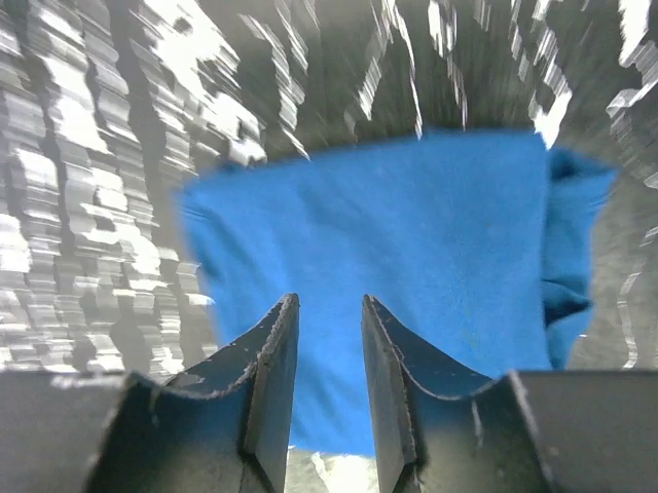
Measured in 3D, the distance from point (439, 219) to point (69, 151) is 27.3cm.
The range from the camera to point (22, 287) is 34.8cm.
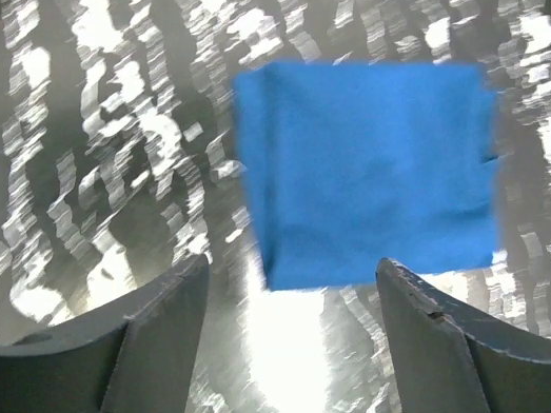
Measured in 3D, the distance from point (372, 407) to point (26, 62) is 41.2cm.
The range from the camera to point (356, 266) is 35.3cm.
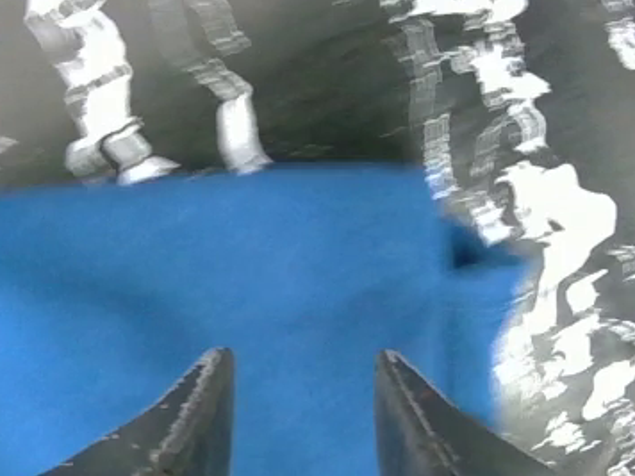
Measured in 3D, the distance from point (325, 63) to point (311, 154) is 3.2cm.
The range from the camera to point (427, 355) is 22.0cm.
